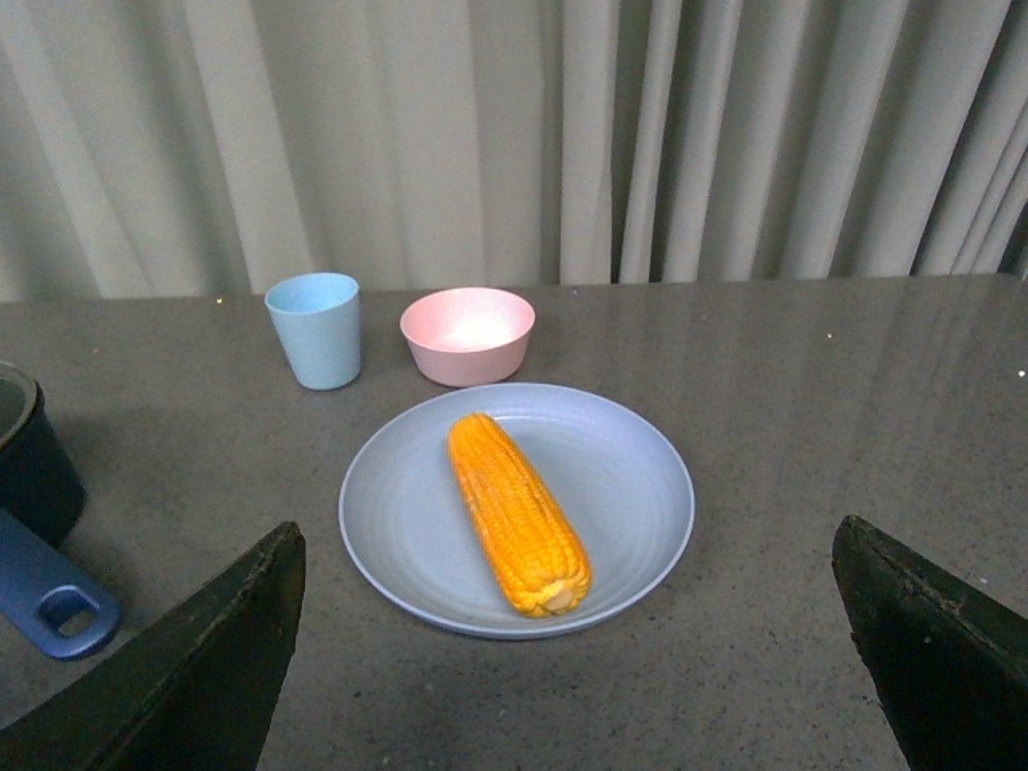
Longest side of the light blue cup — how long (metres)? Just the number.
0.102
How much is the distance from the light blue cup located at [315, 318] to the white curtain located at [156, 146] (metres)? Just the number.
0.306
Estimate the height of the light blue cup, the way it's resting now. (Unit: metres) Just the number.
0.082
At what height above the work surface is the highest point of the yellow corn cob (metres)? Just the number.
0.048
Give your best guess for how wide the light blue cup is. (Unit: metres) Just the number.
0.066
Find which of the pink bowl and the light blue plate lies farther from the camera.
pink bowl
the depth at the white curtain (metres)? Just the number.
0.638
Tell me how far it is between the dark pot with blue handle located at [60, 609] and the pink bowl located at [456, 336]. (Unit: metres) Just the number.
0.402
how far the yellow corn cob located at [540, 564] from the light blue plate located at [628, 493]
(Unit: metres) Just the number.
0.114
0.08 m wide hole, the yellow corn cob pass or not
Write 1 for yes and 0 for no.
1
